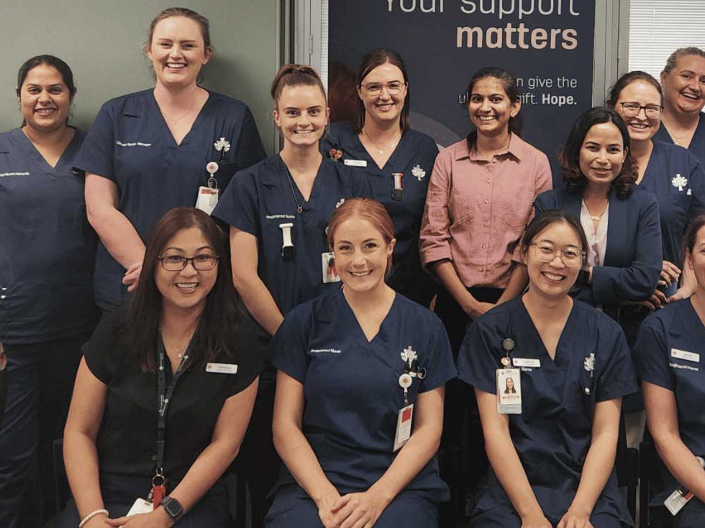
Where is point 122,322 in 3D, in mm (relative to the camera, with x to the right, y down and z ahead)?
(-587, 152, 2635)

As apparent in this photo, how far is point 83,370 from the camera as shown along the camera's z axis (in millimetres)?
2630

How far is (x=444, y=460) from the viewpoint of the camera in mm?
2823

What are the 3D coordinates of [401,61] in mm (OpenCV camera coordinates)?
(157, -655, 3160)

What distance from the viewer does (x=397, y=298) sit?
8.83 feet

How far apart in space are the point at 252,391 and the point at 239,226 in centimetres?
62

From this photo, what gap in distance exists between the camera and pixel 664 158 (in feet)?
10.2

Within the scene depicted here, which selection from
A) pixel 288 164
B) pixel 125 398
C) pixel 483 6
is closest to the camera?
pixel 125 398

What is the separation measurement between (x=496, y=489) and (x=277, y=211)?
1.09 metres

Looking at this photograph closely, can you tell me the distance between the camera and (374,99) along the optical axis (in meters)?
3.13

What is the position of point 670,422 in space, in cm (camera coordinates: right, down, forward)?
(85, 43, 256)

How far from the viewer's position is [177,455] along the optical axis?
8.53 feet

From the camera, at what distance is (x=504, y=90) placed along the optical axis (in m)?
3.07

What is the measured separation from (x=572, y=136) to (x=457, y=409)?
93 centimetres

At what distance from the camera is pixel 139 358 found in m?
2.61

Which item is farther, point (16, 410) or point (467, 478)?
point (16, 410)

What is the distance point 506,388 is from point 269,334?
0.81 meters

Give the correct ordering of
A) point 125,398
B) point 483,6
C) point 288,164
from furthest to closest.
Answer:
point 483,6
point 288,164
point 125,398

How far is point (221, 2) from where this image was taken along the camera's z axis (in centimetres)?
357

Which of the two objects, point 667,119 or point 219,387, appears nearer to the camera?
point 219,387

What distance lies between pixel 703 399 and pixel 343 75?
6.04 feet

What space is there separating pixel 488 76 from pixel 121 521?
66.2 inches

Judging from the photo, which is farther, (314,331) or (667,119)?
(667,119)
